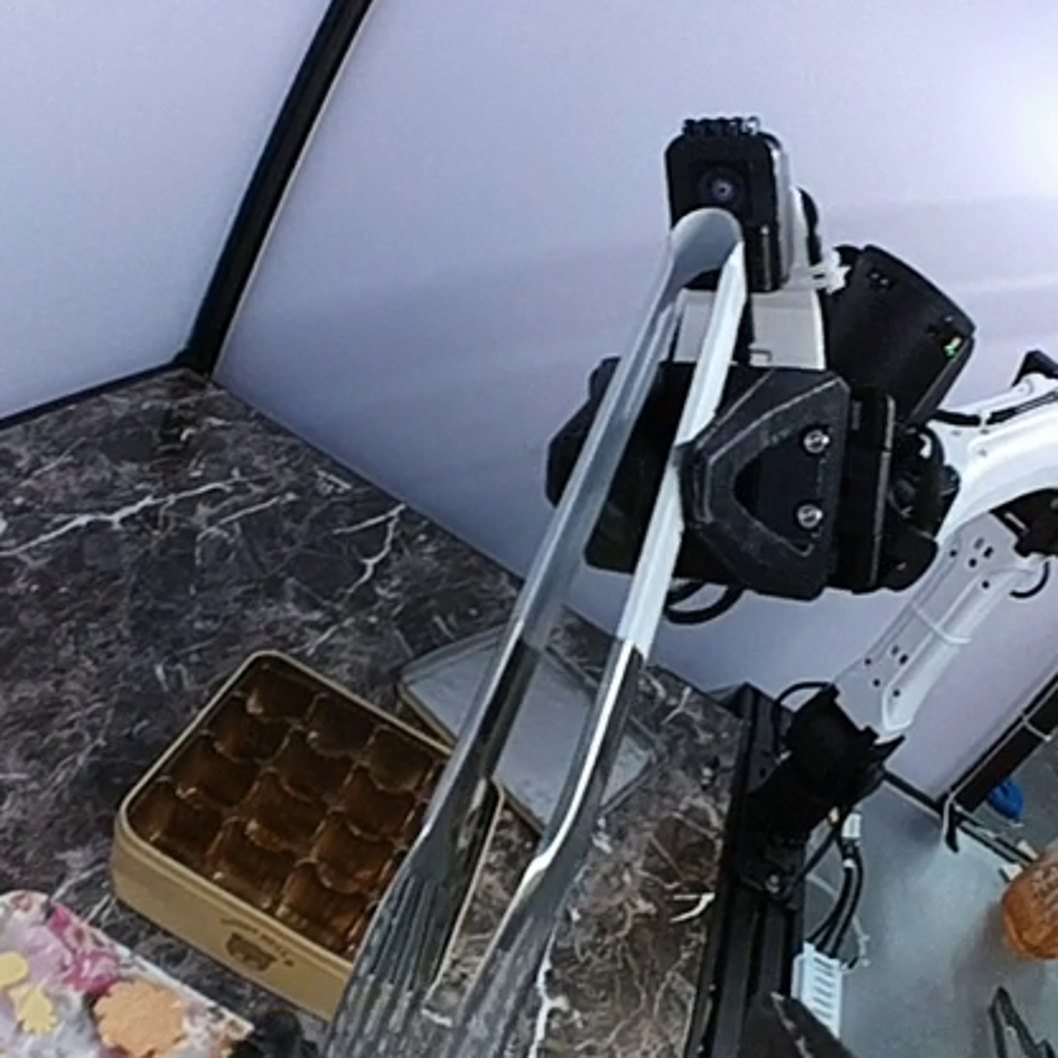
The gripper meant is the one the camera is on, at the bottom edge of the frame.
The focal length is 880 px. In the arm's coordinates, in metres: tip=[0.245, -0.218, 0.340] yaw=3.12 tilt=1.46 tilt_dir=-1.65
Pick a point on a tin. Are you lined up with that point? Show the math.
Tin: at (270, 815)
Spot straight below the gripper: below the image
Offset right in the image ≈ -0.013 m
Offset up in the image ≈ 0.267 m
Image right, in the arm's axes = (cos(yaw), sin(yaw)) = (cos(3.12), sin(3.12)) = (-1.000, 0.022)
Image up, in the arm's axes = (-sin(yaw), cos(yaw)) = (-0.022, -1.000)
Move = offset right × image right + offset up × image up = -0.013 × (-1.000, 0.022) + 0.267 × (-0.022, -1.000) = (0.007, -0.267) m
Target = tip + move = (0.245, -0.218) + (0.007, -0.267) = (0.252, -0.485) m
Distance to move = √(0.007² + (-0.267)²) = 0.267 m
Lined up (within 0.02 m)? 0.267 ≥ 0.02, so no
